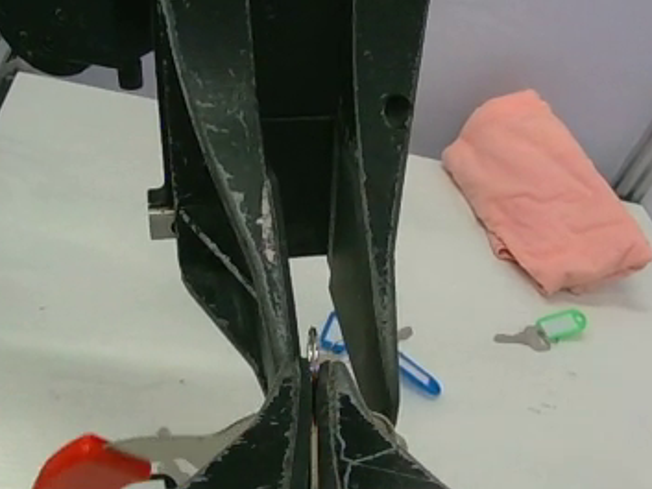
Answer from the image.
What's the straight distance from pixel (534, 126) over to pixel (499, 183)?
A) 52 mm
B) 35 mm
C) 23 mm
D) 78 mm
D)
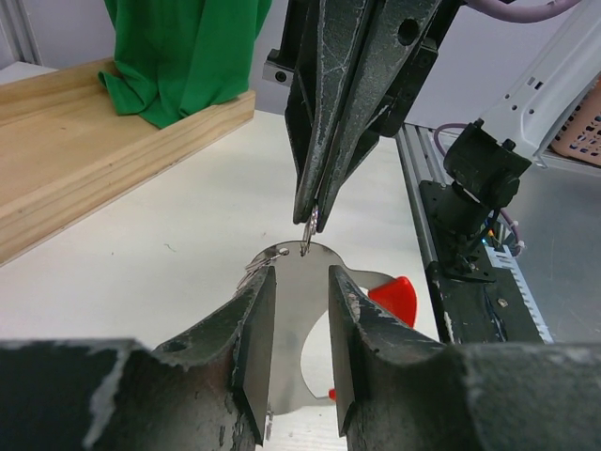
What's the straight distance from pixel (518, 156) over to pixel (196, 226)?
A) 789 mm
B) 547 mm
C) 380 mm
C)
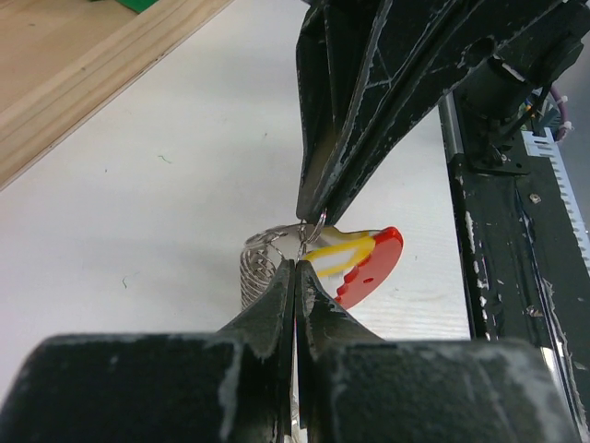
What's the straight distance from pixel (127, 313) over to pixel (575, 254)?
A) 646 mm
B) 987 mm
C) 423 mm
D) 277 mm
C)
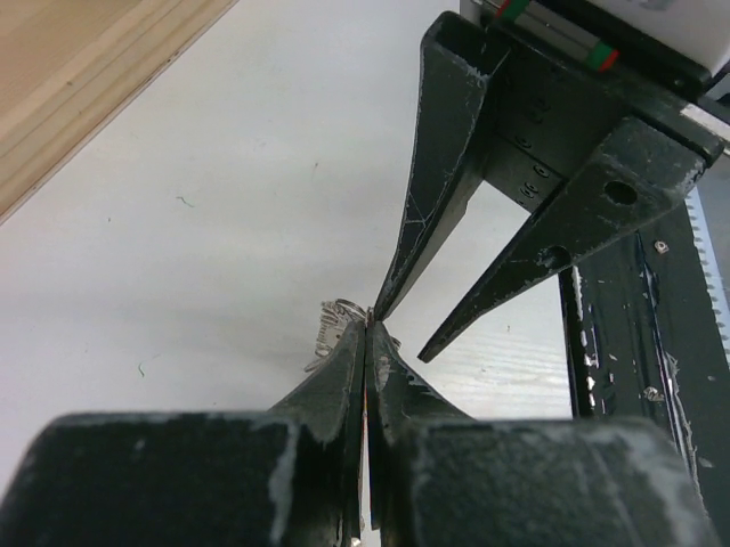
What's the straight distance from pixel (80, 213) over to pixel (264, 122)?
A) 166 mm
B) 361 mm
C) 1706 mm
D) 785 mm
A)
